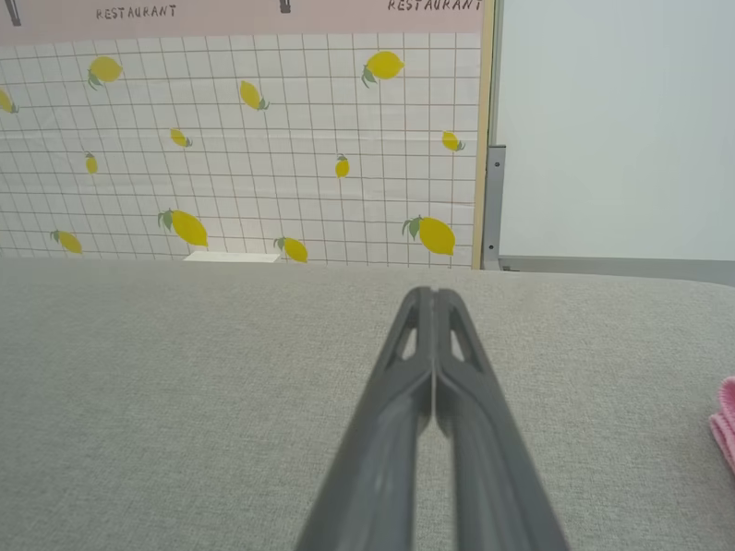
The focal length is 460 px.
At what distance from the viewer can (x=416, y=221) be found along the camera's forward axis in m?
0.996

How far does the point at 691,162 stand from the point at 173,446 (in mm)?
1109

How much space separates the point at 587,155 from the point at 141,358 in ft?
3.128

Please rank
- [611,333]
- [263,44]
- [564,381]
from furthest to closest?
1. [263,44]
2. [611,333]
3. [564,381]

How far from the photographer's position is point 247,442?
30.0cm

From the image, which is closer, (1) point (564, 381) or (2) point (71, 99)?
(1) point (564, 381)

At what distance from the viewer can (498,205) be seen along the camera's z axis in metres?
1.033

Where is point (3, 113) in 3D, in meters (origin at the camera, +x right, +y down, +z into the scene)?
(-0.823, -0.368, 1.088)

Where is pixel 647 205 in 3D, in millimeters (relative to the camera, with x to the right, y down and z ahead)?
(654, -163, 996)

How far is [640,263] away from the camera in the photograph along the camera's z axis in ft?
3.529

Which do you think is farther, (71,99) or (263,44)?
(71,99)

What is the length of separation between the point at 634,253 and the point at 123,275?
106.2 cm

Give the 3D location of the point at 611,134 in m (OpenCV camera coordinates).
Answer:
(0.537, -0.310, 0.940)

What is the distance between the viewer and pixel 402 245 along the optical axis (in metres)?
1.029

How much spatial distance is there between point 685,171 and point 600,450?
0.945 meters

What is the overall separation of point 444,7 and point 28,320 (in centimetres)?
77.9

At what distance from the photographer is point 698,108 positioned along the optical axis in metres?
0.880

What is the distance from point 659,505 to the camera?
0.237 metres

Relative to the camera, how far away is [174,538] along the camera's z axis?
25.2 centimetres

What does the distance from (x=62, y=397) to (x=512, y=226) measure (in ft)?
3.134

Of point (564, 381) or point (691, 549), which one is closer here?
point (691, 549)

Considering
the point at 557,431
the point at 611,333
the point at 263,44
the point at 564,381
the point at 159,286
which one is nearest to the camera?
the point at 557,431

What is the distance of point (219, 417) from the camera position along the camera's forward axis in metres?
0.320
